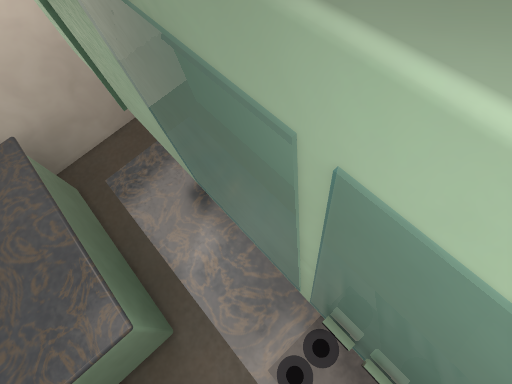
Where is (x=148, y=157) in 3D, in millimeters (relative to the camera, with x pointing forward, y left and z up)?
(2358, 799, 256)

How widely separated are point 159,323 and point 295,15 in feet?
8.810

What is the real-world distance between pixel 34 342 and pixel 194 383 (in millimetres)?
1190

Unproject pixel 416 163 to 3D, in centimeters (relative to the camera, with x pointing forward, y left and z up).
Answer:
(15.3, -7.7, 1.4)

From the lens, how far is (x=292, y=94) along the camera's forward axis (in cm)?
20.0

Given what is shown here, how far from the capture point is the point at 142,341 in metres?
2.260

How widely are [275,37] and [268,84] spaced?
1.76 inches

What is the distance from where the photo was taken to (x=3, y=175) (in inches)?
97.13

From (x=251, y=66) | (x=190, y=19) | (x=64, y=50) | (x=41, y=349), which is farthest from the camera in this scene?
(x=64, y=50)

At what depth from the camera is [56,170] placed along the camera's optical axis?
11.506 ft

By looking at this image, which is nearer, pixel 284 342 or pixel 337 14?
pixel 337 14

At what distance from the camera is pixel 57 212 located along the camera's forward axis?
2257mm

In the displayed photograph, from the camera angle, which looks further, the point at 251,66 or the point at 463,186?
the point at 251,66

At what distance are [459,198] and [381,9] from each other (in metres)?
0.091

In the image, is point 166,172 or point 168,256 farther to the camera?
point 166,172

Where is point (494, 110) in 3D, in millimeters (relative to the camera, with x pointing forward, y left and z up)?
(109, -82, 28)

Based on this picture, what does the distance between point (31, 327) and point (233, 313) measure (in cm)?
124.7

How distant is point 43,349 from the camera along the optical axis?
185.9 cm

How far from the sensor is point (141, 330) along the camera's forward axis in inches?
83.43

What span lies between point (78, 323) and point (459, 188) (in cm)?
224.3

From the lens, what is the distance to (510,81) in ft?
0.364

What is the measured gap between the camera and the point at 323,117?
19.0cm

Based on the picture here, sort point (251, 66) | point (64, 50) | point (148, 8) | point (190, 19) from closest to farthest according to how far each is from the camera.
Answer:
point (251, 66)
point (190, 19)
point (148, 8)
point (64, 50)
